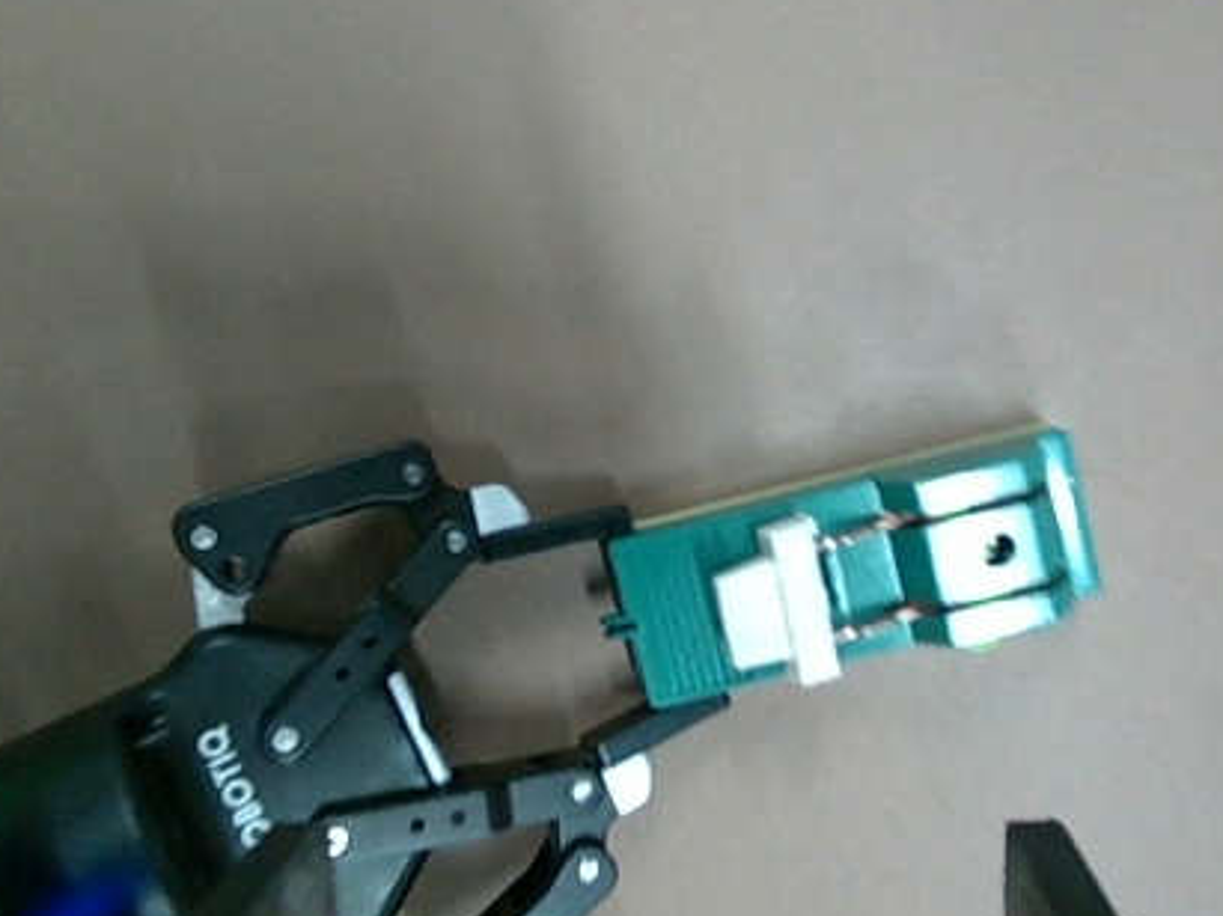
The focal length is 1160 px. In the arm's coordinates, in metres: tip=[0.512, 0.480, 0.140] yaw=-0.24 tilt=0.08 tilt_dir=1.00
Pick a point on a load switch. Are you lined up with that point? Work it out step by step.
Load switch: pixel (906, 569)
Spot straight below the gripper: (687, 660)
Gap right in the image: about 0.054 m
Gap up in the image: about 0.024 m
Image right, in the arm's axes = (cos(yaw), sin(yaw)) = (cos(-0.24), sin(-0.24)) = (0.971, -0.238)
Image up, in the arm's axes = (-sin(yaw), cos(yaw)) = (0.238, 0.971)
Move = gap right * image right + gap up * image up = 0.054 * (0.971, -0.238) + 0.024 * (0.238, 0.971) = (0.058, 0.010) m
Target = tip + move = (0.512, 0.480) + (0.058, 0.010) = (0.570, 0.490) m
Length of the move = sqrt(0.058^2 + 0.010^2) = 0.059 m
Lined up (within 0.02 m)? 0.059 >= 0.02, so no
